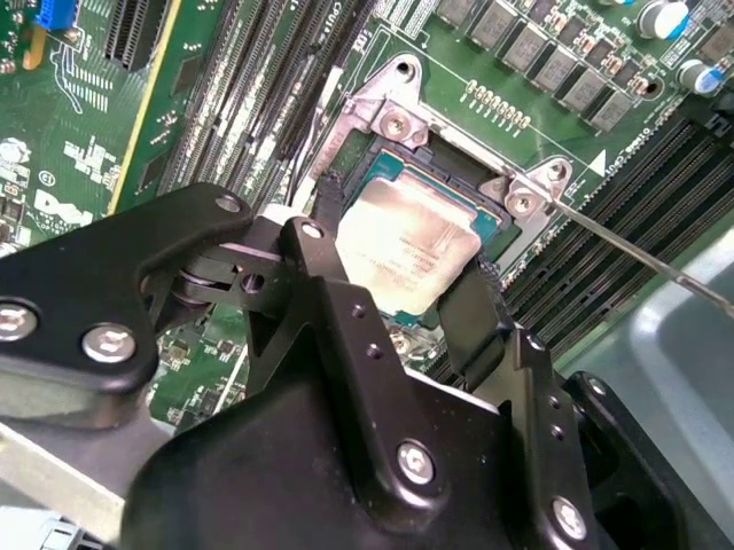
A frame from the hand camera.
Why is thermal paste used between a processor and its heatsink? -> To help heat transfer
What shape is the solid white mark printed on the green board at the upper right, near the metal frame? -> Triangle
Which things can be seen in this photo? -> There is a black robotic gripper, a green circuit board, a CPU in a metal-framed socket, rows of dark slots and a thin metal rod.
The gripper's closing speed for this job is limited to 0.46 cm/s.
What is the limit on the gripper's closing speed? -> The closing speed is limited to 0.46 cm/s.
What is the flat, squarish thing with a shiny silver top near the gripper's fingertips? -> It is a CPU.
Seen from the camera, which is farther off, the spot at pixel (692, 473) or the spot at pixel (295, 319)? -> The spot at pixel (692, 473), it's more distant.
